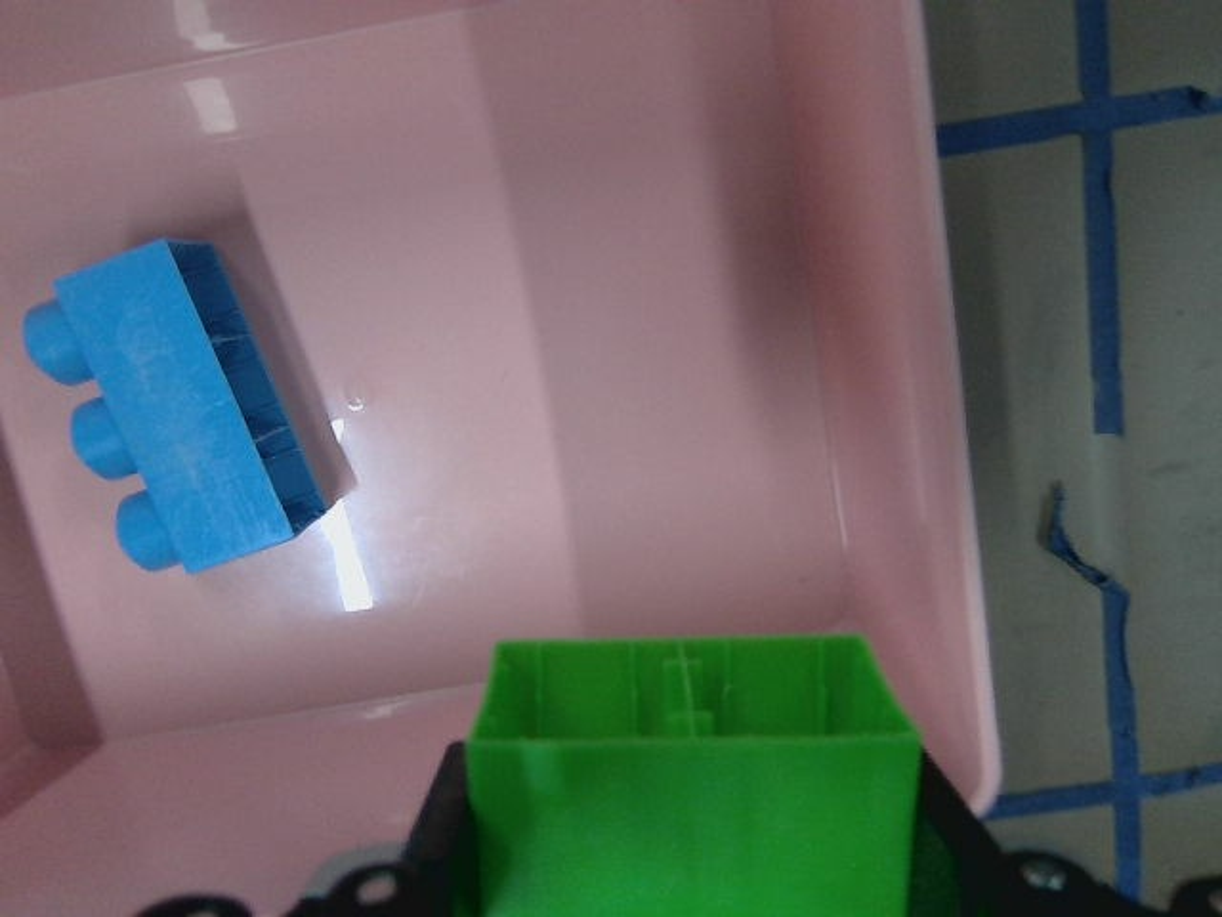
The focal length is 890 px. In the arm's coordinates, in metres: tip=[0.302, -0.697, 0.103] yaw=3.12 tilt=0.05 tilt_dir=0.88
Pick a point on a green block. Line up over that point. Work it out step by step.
Green block: pixel (676, 778)
Where the gripper would land: (680, 778)
Error right in the picture ≈ -0.001 m
Error up in the picture ≈ 0.018 m
Picture right, in the arm's axes = (cos(yaw), sin(yaw)) = (cos(3.12), sin(3.12)) = (-1.000, 0.022)
Picture up, in the arm's axes = (-sin(yaw), cos(yaw)) = (-0.022, -1.000)
Move = error right × picture right + error up × picture up = -0.001 × (-1.000, 0.022) + 0.018 × (-0.022, -1.000) = (0.001, -0.018) m
Goal = tip + move = (0.302, -0.697) + (0.001, -0.018) = (0.303, -0.715) m
Length of the move = √(0.001² + (-0.018)²) = 0.018 m
Lined up before moving (within 0.02 m)? 0.018 < 0.02, so yes
